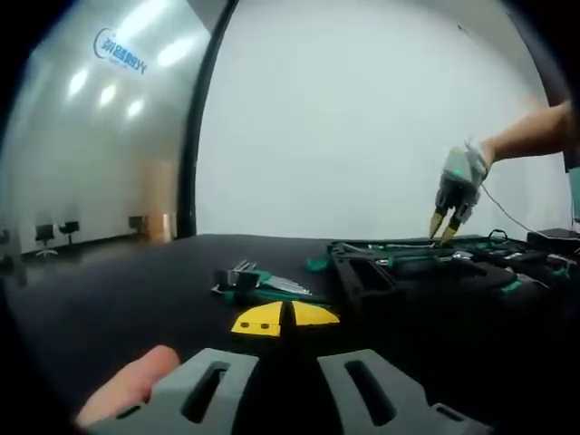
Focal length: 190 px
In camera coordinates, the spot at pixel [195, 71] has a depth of 22.0 inches.
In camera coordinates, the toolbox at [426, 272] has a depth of 7.3 inches.
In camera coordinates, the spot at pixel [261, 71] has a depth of 24.0 inches.
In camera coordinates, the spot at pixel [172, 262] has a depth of 12.0 inches.
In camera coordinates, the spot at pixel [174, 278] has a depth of 9.1 inches.
